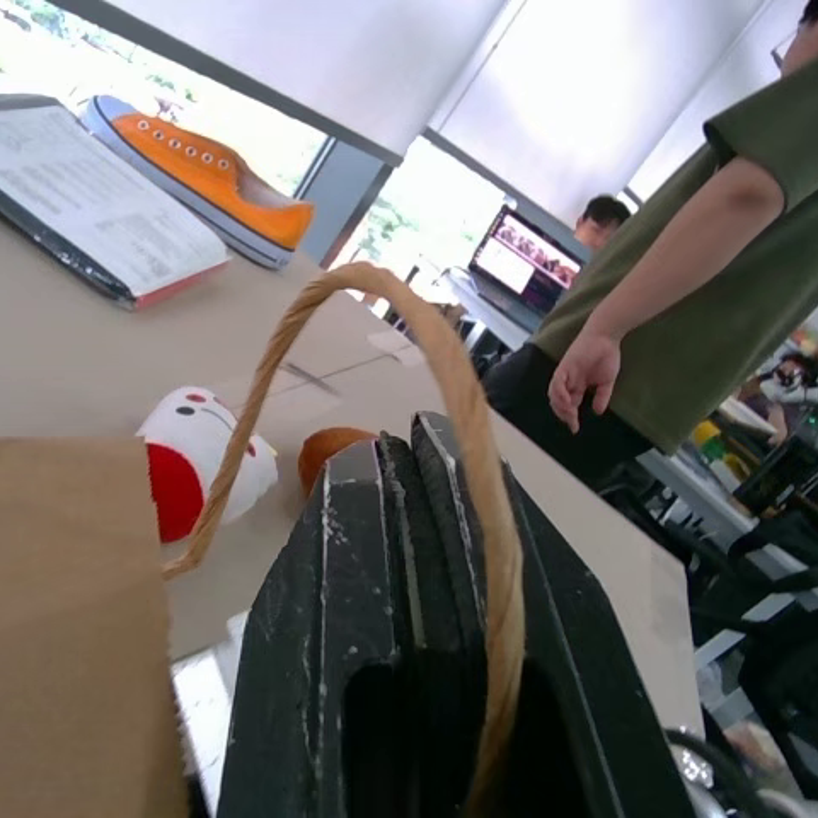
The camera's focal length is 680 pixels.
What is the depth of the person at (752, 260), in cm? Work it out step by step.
Actual size ≈ 26.0 cm
Opposite edges: (664, 184), (810, 310)
Size in the image = √((810 - 664)² + (310 - 184)²) = 193 px
Depth = focal length · actual size / size in the image = 680 · 26.0 / 193 = 91.6 cm
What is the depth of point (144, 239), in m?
0.517
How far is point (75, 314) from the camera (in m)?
0.428
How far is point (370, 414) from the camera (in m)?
0.570
